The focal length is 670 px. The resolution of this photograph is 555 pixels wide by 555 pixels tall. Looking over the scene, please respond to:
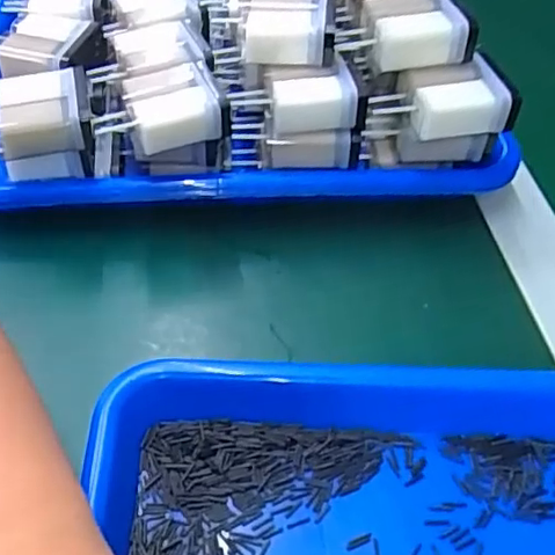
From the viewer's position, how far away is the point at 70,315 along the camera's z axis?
342 millimetres

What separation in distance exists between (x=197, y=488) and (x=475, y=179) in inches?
8.69

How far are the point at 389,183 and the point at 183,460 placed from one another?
18.3 centimetres

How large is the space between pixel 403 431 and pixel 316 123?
15.8cm

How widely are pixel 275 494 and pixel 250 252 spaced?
138 millimetres

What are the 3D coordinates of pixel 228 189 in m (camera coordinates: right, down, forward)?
(-0.027, -0.048, 0.364)

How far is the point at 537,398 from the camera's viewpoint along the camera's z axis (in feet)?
0.99

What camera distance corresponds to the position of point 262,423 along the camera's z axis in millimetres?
300

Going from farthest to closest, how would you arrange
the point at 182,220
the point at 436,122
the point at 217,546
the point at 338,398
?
the point at 182,220, the point at 436,122, the point at 338,398, the point at 217,546

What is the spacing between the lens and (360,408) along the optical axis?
0.30 meters

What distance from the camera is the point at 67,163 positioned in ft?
1.14

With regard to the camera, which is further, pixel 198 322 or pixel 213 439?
pixel 198 322

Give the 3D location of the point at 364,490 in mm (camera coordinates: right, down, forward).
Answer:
(34, 87, 286)

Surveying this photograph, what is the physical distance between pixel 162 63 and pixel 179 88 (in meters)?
0.03

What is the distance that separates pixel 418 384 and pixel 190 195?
0.501 ft

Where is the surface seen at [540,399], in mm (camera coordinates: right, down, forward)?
(107, 50, 301)

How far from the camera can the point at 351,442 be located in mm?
299

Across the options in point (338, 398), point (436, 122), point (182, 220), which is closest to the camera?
point (338, 398)

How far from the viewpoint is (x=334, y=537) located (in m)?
0.27

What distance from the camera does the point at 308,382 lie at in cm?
29.4

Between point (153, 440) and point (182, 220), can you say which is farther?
point (182, 220)

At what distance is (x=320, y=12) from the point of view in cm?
35.4
